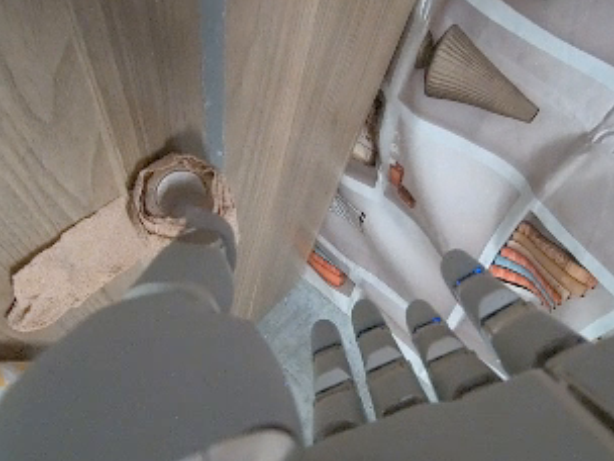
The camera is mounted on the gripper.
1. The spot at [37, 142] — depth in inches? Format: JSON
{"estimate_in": 9.2}
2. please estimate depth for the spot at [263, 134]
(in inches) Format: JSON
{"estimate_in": 16.3}
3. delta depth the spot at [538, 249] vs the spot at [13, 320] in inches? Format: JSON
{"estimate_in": 9.2}
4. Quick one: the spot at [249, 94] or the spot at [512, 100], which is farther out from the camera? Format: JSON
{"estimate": "spot at [512, 100]"}
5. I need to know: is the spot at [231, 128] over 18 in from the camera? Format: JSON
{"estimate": false}
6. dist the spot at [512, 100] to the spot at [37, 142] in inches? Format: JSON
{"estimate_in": 16.5}
